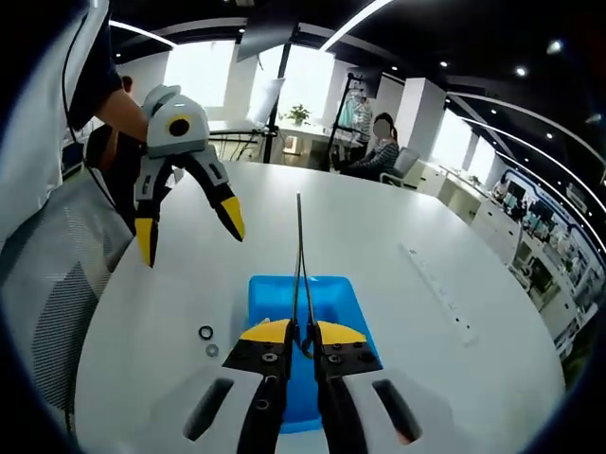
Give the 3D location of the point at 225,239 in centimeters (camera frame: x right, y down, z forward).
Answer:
(-14.1, 1.4, 33.9)

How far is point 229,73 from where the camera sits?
9.074ft

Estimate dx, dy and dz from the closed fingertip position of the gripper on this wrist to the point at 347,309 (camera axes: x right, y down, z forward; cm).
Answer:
(4.8, 3.5, 10.5)

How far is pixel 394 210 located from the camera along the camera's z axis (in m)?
0.622

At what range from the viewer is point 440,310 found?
0.287 metres

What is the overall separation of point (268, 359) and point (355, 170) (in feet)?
7.240

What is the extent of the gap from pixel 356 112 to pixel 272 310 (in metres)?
1.978

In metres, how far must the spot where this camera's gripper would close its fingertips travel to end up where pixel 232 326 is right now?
0.136

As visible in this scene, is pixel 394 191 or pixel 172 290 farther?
pixel 394 191

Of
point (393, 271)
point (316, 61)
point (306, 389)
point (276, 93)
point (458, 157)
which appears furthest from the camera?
point (458, 157)

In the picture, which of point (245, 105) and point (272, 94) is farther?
point (245, 105)

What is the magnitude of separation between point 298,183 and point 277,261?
36.2cm

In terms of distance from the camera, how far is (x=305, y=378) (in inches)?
6.85

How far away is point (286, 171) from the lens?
2.310 feet

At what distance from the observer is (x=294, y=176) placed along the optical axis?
0.679 meters

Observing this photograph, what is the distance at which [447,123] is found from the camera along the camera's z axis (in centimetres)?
333.5

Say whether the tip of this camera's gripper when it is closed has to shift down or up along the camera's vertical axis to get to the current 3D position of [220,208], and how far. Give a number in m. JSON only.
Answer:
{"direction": "up", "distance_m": 0.088}

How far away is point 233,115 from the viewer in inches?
130.26

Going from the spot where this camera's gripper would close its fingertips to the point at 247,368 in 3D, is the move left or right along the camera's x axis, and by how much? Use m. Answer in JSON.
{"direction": "left", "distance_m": 0.025}

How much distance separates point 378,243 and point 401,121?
167.73 inches

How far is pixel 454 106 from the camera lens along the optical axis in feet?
10.161

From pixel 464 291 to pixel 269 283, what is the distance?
434 mm

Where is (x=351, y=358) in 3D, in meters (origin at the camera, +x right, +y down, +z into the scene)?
(0.019, 0.052, 0.068)

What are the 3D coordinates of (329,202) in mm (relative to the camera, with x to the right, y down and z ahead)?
(70, -81, 551)

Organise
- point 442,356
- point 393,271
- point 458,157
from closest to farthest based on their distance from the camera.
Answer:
point 442,356 → point 393,271 → point 458,157

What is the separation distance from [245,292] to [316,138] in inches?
84.82

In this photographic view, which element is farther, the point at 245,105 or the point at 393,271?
the point at 245,105
